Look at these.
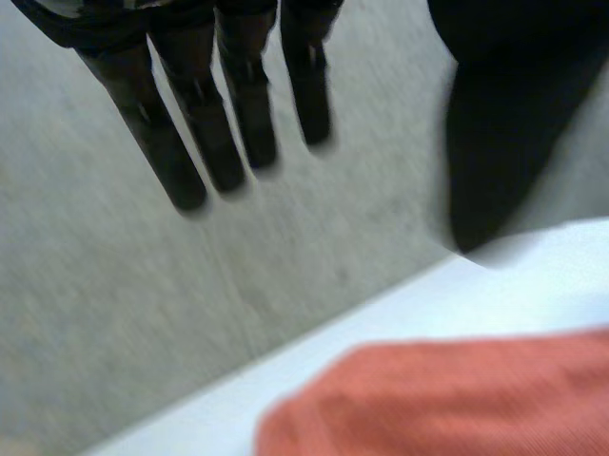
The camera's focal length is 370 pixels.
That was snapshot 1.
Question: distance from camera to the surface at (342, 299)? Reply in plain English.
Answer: 28.6 inches.

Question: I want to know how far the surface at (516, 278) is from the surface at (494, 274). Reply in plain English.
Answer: Straight line: 2.3 inches.

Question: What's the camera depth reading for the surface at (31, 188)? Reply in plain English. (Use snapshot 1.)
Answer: It's about 20.6 inches away.

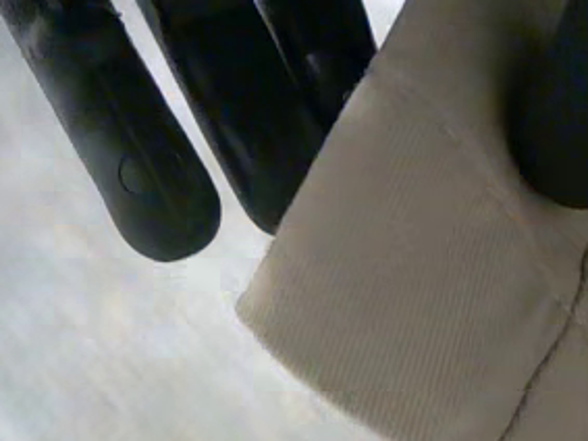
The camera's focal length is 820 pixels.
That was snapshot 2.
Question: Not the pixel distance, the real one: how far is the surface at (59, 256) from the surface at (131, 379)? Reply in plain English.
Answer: About 6.7 inches apart.

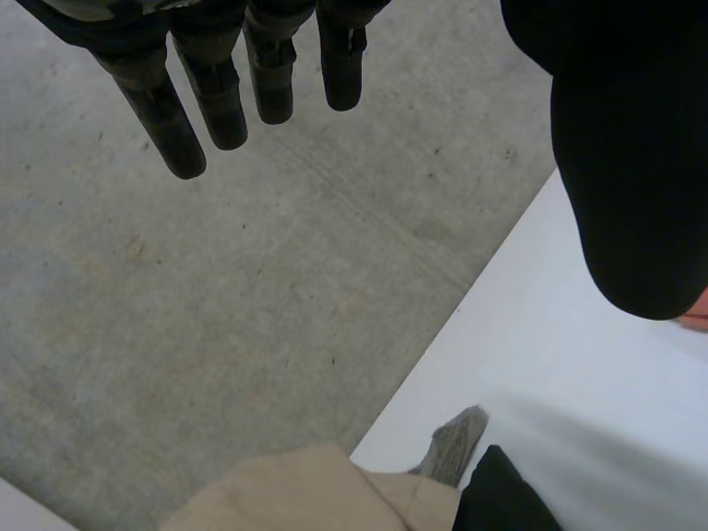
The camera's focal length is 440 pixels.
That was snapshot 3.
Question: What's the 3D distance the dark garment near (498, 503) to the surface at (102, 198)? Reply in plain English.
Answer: I get 22.9 inches.

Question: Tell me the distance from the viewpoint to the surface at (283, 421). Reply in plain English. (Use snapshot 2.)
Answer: 23.6 inches from the camera.

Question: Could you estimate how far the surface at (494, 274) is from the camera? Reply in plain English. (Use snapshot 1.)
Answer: Looks like 24.7 inches.

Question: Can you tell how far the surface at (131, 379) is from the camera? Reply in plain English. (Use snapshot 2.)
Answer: Depth: 26.4 inches.

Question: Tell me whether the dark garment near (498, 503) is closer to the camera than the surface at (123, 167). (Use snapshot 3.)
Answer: Yep

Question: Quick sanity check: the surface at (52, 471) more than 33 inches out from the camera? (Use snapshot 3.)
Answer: Nope

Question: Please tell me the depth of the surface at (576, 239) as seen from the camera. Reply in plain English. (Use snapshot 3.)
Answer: It's roughly 18.4 inches from the lens.

